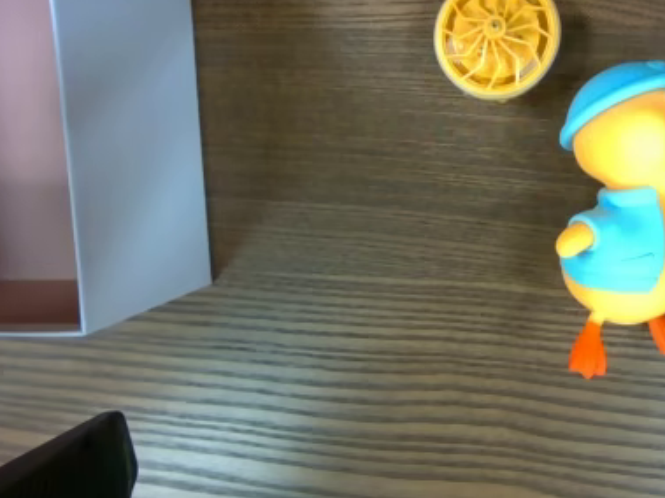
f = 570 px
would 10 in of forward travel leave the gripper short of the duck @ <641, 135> no
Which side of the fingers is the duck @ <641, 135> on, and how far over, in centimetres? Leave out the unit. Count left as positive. -8.0
